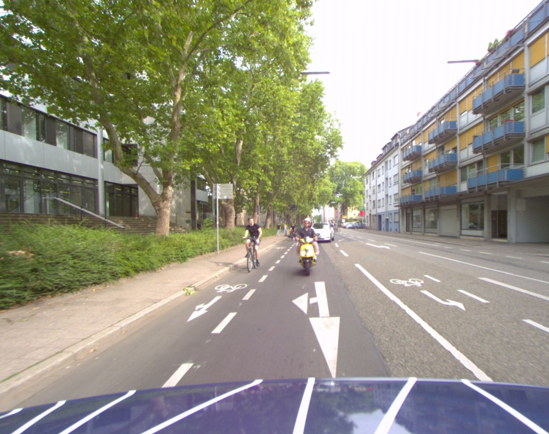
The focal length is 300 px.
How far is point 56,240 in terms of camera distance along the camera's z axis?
7.67 meters

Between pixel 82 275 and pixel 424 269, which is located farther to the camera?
pixel 424 269

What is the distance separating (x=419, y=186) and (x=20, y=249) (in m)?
34.5

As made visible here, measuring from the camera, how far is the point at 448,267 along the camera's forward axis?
920 cm

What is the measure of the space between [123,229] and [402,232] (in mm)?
30809

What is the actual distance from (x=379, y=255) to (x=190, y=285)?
8.68 m

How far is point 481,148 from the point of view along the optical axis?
1882 cm

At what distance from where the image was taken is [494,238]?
748 inches

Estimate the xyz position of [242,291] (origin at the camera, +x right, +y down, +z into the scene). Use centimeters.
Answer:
(-76, 192, 770)

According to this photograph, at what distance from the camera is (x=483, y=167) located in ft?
66.1

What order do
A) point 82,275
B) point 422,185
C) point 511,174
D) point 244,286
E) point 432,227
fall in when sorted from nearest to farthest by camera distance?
point 82,275 → point 244,286 → point 511,174 → point 432,227 → point 422,185

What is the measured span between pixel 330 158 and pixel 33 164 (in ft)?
94.0

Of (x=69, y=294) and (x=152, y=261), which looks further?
(x=152, y=261)

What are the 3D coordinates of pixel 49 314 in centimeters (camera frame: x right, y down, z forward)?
(-398, 178, 590)

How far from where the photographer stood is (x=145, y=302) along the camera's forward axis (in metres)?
6.70

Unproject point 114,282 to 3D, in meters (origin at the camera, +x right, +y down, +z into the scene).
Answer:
(-3.86, 1.63, 7.90)

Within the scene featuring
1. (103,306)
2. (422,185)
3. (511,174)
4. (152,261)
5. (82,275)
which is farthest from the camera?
(422,185)

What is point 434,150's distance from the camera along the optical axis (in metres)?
28.8

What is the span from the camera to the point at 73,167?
24638 millimetres

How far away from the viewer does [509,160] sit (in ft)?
63.5

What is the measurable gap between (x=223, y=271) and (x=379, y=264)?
18.1ft

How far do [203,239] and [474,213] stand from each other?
85.2 feet

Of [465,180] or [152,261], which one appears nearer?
[152,261]
